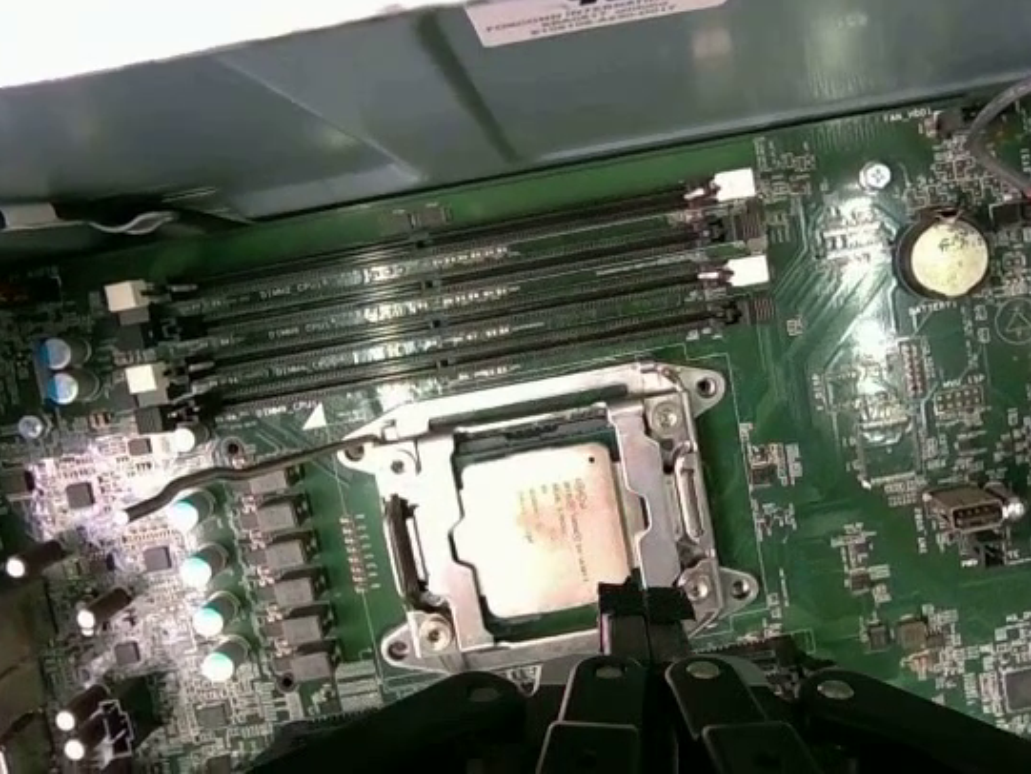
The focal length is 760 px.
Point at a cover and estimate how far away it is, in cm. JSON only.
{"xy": [658, 517], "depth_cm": 19.4}
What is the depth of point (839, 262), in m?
0.197
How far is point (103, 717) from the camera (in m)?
0.193
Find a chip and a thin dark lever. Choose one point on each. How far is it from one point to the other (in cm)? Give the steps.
Chip: at (534, 527), depth ≈ 19.3 cm
Thin dark lever: at (256, 473), depth ≈ 17.8 cm
Offset in the image plane ≈ 6.7 cm
Depth offset = 19.3 - 17.8 = 1.5 cm
Distance = √(offset in the image plane² + depth offset²) = √(6.7² + 1.5²) = 6.9 cm
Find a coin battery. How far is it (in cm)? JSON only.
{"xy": [944, 254], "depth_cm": 19.1}
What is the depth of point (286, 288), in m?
0.194
